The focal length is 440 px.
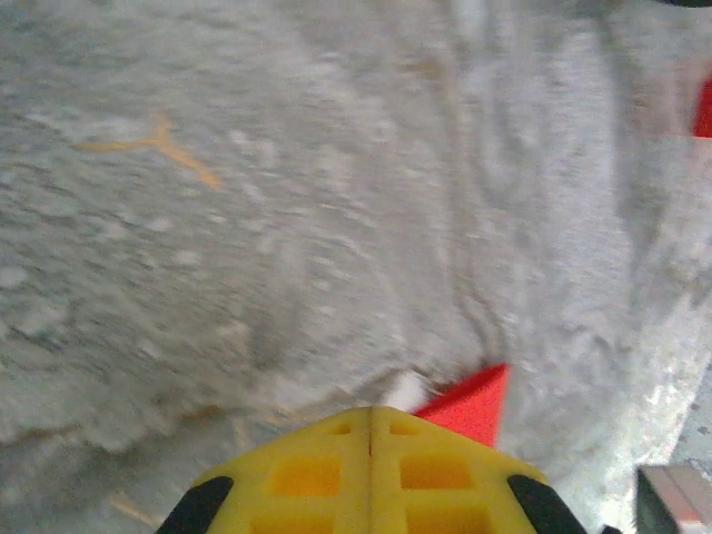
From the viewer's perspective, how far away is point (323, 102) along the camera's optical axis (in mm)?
85

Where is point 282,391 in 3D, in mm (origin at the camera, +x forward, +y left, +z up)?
(100, 18, -28)

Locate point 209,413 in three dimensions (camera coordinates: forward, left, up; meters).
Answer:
(0.090, 0.031, -0.030)

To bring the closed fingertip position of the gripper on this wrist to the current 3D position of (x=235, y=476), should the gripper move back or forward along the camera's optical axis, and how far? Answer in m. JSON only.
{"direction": "back", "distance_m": 0.029}

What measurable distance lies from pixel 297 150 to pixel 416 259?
0.155ft

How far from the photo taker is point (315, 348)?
0.103 meters

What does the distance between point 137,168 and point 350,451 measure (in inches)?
2.21

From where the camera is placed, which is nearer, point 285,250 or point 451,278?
point 285,250

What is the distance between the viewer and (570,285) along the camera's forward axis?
0.189 metres

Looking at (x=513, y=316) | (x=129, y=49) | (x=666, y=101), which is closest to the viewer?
(x=129, y=49)

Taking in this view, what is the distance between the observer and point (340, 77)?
0.283 ft

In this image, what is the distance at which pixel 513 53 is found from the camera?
11.8cm

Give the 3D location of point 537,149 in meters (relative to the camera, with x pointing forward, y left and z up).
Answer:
(0.140, -0.057, 0.038)

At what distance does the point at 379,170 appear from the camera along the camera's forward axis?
100 millimetres

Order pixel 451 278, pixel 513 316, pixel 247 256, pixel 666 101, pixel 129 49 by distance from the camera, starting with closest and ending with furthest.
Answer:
pixel 129 49 < pixel 247 256 < pixel 451 278 < pixel 513 316 < pixel 666 101

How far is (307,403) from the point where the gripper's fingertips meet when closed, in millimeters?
20

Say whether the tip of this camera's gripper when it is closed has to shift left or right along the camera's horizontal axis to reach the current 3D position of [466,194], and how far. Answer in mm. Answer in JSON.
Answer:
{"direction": "right", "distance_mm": 28}

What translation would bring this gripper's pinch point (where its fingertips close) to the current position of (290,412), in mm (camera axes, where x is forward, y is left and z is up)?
(11, 18, 1)

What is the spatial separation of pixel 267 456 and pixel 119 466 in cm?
3.3

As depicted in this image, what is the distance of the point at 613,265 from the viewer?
21.7cm

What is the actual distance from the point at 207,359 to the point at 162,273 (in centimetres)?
2.0

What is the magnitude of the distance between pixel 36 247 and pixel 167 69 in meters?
0.033

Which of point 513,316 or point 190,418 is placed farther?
point 513,316

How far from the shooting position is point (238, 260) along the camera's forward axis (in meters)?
0.084

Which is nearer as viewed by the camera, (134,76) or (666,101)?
(134,76)

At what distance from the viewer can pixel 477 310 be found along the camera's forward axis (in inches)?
5.74
